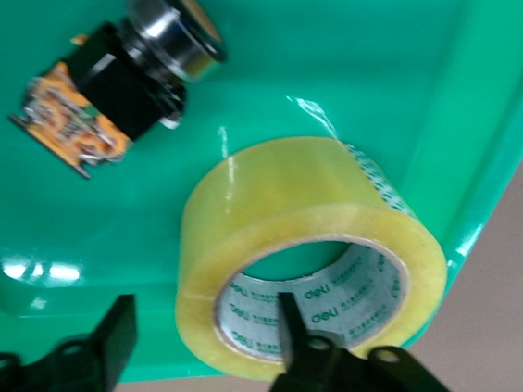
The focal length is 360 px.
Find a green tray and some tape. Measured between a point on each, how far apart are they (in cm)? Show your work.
Green tray: pixel (386, 49), depth ≈ 13.8 cm
Tape: pixel (295, 192), depth ≈ 12.6 cm
Gap across the image ≈ 6.6 cm
Depth gap = 13.8 - 12.6 = 1.2 cm
Straight-line distance = √(gap across the image² + depth gap²) = √(6.6² + 1.2²) = 6.7 cm
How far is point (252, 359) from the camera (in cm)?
16.6
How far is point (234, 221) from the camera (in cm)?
12.7
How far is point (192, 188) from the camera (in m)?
0.165
